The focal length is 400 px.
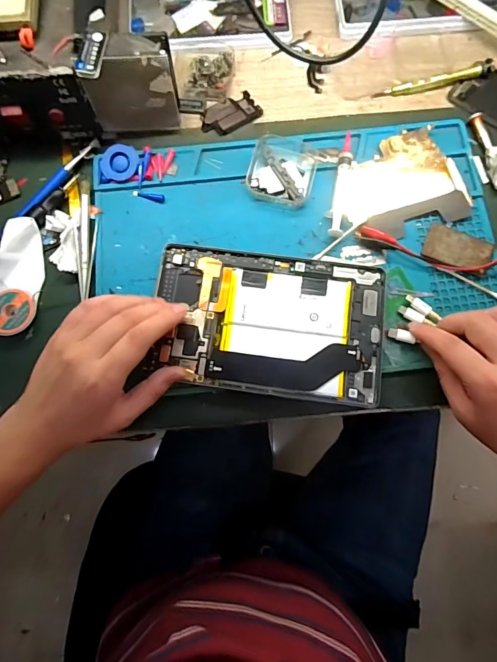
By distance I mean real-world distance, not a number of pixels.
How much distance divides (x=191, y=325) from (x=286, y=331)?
8.6cm

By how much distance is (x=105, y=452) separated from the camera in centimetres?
111.6

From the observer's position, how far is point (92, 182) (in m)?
0.402

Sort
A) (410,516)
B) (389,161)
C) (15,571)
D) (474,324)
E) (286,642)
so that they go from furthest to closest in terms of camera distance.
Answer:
(15,571), (410,516), (389,161), (286,642), (474,324)

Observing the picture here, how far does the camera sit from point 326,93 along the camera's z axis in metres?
0.436

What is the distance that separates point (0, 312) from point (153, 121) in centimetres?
23.5

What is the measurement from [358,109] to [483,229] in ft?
0.595

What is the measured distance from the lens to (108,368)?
294 mm

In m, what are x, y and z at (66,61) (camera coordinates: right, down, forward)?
(-0.154, -0.227, 0.340)

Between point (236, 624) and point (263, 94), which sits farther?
point (263, 94)

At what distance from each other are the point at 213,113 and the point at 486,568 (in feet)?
3.880

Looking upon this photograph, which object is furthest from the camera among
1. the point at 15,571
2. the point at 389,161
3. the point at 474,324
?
the point at 15,571

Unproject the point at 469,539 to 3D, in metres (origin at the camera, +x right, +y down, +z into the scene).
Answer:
(0.564, 0.532, 1.029)

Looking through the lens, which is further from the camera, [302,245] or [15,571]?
[15,571]

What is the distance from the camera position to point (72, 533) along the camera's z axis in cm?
107.0

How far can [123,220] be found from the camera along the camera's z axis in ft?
1.299

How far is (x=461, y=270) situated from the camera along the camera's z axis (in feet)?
1.237

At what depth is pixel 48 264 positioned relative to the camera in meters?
0.386

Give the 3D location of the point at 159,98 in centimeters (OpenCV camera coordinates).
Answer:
(-8.5, -22.2, 38.5)

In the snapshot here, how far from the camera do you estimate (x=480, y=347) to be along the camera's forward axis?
0.308 m

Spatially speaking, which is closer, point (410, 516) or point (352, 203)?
point (352, 203)

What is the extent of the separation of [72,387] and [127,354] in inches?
1.79

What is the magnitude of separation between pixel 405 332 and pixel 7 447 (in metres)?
0.338
